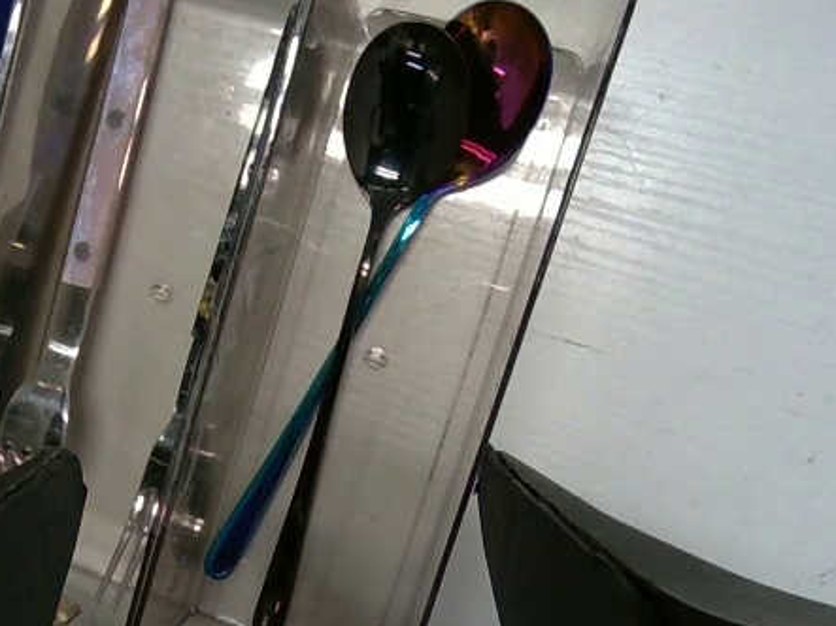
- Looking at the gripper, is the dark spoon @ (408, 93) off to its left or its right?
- Right.
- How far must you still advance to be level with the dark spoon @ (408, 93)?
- Approx. 11.9 centimeters.
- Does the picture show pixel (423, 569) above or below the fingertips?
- Below.
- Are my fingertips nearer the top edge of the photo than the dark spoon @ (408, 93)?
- No.
